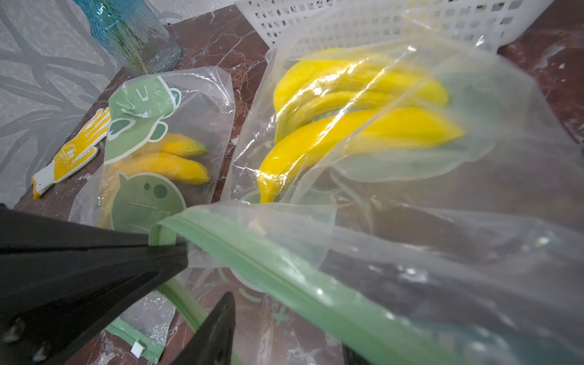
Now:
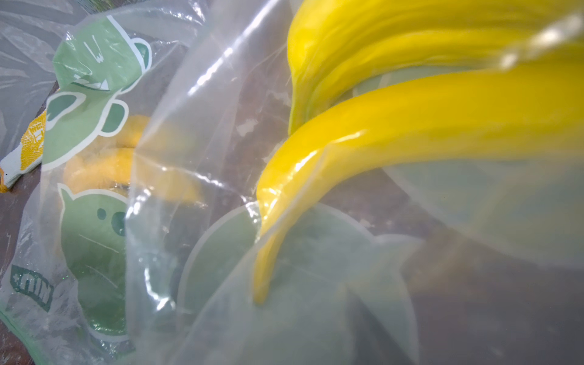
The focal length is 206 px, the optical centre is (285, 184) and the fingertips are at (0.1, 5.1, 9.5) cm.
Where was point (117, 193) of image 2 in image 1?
[158, 174]
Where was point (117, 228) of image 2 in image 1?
[157, 194]
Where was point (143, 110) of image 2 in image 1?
[174, 129]
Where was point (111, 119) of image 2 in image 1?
[156, 133]
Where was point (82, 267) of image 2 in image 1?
[126, 225]
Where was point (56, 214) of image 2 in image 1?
[111, 191]
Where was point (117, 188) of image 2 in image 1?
[158, 172]
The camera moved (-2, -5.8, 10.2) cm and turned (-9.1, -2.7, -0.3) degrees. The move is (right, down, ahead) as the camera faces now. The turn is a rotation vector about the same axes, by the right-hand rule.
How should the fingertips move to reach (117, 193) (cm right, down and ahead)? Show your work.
In image 1: (158, 174)
Lens distortion: small
Corrected for the turn = (158, 174) rotated by (9.1, 2.7, 0.3) degrees = (169, 141)
Disparity in x = 169 − 117 = 52 px
Pixels from centre = 169 − 285 = -116 px
Depth = (focal length × move right − pixels from centre × move ahead) ÷ disparity = (206 × (-2) − (-116) × 10.2) ÷ 52 = (-412 − (-1183.2)) ÷ 52 = 771.2 ÷ 52 = 14.8 cm
Right of the camera = (x − centre x) × depth ÷ focal length = (117 − 285) × 14.8 ÷ 206 = -12.1 cm
Down from the camera = (y − centre y) × depth ÷ focal length = (193 − 184) × 14.8 ÷ 206 = 0.6 cm
Offset = (right, down, depth) − fingertips = (-12.1, 0.6, 14.8) − (0.1, 5.1, 9.5) = (-12.2, -4.5, 5.3) cm
Would the fingertips close on that exact spot? no
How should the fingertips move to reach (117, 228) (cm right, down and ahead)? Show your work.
In image 1: (157, 194)
Lens distortion: small
Corrected for the turn = (157, 194) rotated by (9.1, 2.7, 0.3) degrees = (170, 161)
Disparity in y = 161 − 228 = -67 px
Pixels from centre = 161 − 184 = -23 px
Depth = (focal length × move down − pixels from centre × move ahead) ÷ disparity = (206 × (-5.8) − (-23) × 10.2) ÷ (-67) = (-1194.8 − (-234.6)) ÷ (-67) = -960.2 ÷ (-67) = 14.3 cm
Right of the camera ≈ -11.7 cm
Down from the camera ≈ 2.9 cm
Offset = (right, down, depth) − fingertips = (-11.7, 2.9, 14.3) − (0.1, 5.1, 9.5) = (-11.8, -2.2, 4.8) cm
Would the fingertips close on that exact spot? no
